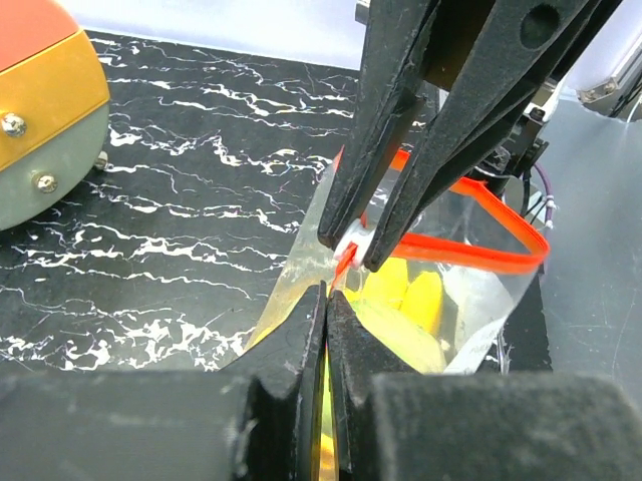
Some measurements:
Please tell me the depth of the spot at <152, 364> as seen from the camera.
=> 417 millimetres.
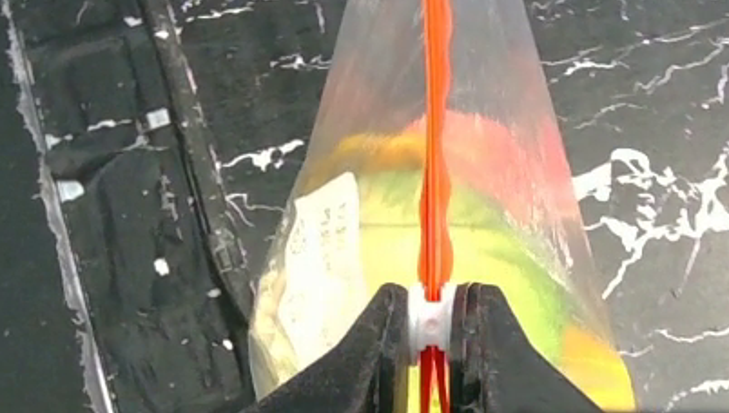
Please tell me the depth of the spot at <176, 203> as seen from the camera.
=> 412 millimetres.
